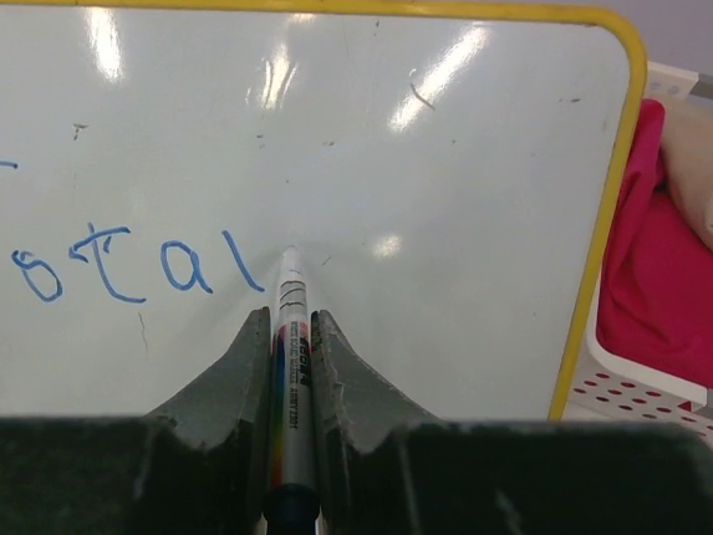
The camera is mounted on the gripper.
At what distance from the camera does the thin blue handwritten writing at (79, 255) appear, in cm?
roughly 21.7cm
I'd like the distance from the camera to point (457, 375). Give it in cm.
roughly 24.3cm
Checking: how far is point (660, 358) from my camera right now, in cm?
roughly 34.5cm
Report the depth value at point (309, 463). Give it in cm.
roughly 9.0cm
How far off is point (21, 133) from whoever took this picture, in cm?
roughly 19.7cm
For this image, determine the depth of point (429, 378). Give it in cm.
roughly 24.3cm
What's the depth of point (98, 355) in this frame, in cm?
roughly 23.6cm
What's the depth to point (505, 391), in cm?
roughly 24.8cm
